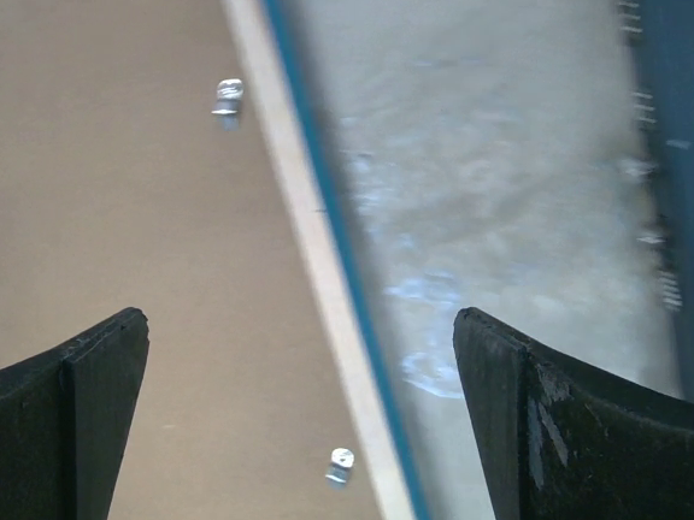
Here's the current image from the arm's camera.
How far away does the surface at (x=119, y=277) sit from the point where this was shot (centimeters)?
27.6 centimeters
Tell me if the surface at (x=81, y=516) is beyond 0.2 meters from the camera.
No
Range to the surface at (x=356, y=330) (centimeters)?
24.3 centimeters
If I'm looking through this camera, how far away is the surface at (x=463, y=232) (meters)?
0.223 meters
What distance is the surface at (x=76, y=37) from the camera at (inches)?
10.1 inches
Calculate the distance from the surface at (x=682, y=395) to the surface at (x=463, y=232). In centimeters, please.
10.3 centimeters
